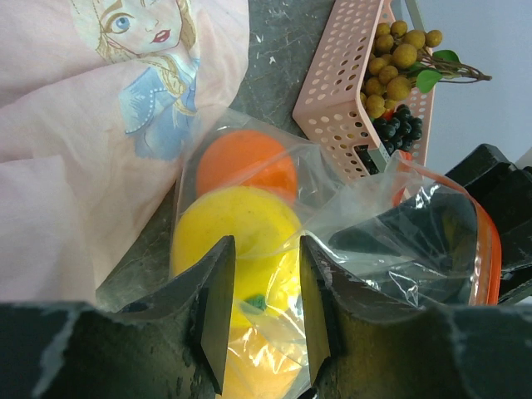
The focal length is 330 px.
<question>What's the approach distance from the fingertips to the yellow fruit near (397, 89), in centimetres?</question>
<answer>25.8 centimetres</answer>
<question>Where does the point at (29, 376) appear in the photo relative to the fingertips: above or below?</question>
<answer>below</answer>
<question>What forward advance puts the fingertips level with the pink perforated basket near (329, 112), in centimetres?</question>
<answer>19.2 centimetres</answer>
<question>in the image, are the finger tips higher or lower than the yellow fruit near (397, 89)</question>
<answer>lower</answer>
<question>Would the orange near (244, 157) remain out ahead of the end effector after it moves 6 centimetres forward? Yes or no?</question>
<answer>yes</answer>
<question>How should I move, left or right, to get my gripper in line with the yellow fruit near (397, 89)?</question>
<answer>right</answer>
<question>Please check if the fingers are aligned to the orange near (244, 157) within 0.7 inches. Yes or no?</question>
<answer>no</answer>
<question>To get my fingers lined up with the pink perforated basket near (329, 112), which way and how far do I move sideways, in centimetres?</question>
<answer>right: 6.2 centimetres</answer>
